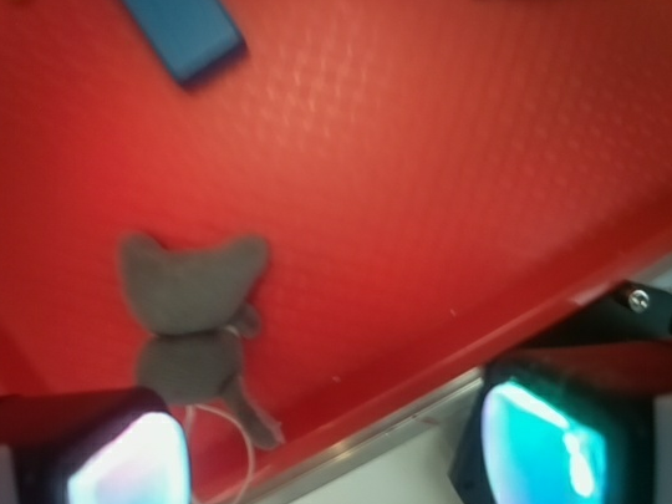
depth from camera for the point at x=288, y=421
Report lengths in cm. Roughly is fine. 17 cm
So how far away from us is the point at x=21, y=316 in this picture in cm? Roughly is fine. 16 cm
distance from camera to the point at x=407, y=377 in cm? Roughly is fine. 17 cm
